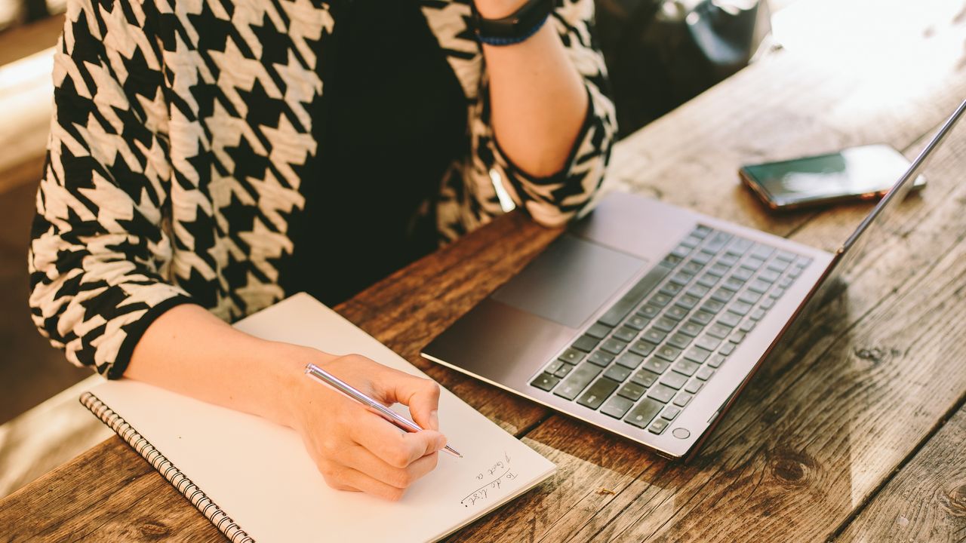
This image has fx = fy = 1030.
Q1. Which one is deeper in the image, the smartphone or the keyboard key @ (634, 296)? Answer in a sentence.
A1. Comparing how far the keyboard key @ (634, 296) and the smartphone are from the camera, the farther is the smartphone.

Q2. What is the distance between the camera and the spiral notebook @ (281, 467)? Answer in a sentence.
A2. Seen from the camera, the spiral notebook @ (281, 467) lies at a depth of 69.1 centimetres.

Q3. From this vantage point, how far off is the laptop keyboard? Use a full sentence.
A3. The distance between the camera and the laptop keyboard comes out to 79.4 centimetres.

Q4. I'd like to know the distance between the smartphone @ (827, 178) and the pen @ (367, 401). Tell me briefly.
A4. Straight-line distance, the smartphone @ (827, 178) to the pen @ (367, 401): 54.2 centimetres.

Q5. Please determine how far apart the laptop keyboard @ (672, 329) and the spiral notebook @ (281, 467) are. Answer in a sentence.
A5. The distance from the laptop keyboard @ (672, 329) to the spiral notebook @ (281, 467) is 31.0 centimetres.

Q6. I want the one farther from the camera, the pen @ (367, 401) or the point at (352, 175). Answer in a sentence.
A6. As for the pen @ (367, 401) and the point at (352, 175), the farther away is the point at (352, 175).

